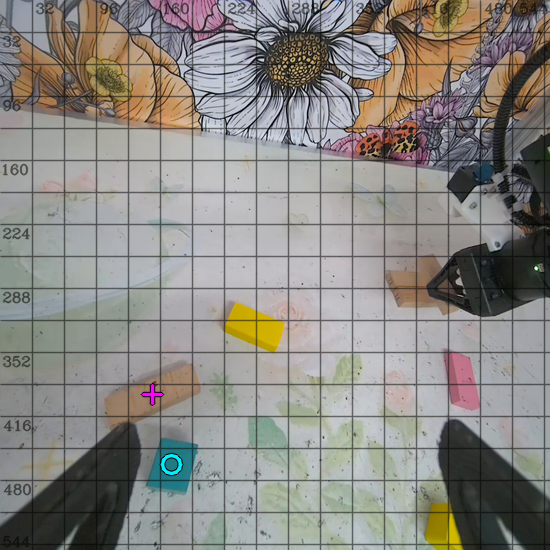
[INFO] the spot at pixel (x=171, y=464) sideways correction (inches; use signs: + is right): -3.5
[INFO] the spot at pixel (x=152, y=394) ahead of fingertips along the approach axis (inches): 5.3
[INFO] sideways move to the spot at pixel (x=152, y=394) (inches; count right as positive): -4.7
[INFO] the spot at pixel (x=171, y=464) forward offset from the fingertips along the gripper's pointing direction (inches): 3.4
